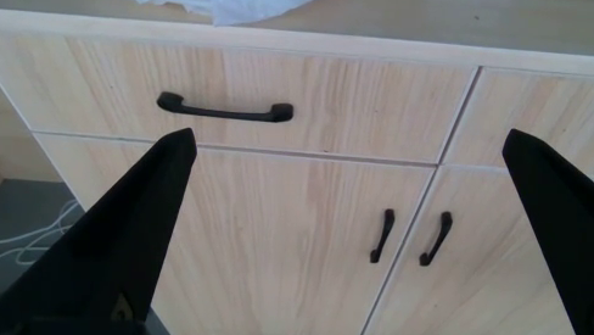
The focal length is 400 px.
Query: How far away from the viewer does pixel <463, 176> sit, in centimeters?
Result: 44.2 cm
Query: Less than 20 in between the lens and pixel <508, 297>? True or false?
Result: False
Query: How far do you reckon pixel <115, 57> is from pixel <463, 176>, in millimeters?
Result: 369 mm
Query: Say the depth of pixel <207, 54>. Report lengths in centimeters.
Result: 35.5 cm
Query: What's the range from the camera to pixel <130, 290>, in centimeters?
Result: 9.1 cm
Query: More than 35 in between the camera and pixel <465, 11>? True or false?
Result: False
